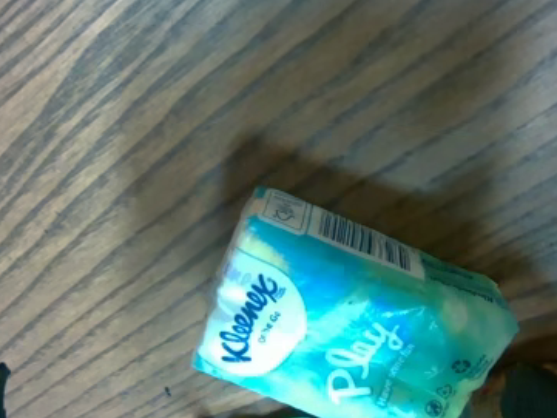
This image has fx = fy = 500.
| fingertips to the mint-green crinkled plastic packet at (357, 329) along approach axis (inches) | 1.2 |
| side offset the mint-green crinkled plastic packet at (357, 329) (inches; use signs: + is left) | -0.9 |
